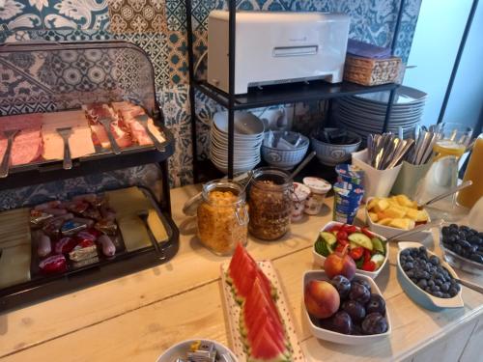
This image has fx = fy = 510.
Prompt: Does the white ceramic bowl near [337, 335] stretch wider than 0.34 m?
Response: Nope

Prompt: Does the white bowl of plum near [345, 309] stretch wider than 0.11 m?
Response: Yep

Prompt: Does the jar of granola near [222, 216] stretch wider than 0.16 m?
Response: Nope

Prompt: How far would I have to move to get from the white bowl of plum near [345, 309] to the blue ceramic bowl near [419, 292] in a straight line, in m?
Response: Around 0.175 m

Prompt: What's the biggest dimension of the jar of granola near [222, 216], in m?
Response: Around 0.159 m

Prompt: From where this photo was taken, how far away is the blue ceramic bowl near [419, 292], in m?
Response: Around 0.999 m

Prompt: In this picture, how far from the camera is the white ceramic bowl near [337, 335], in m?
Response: Around 0.897 m

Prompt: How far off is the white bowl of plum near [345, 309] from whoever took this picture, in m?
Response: Around 0.926 m

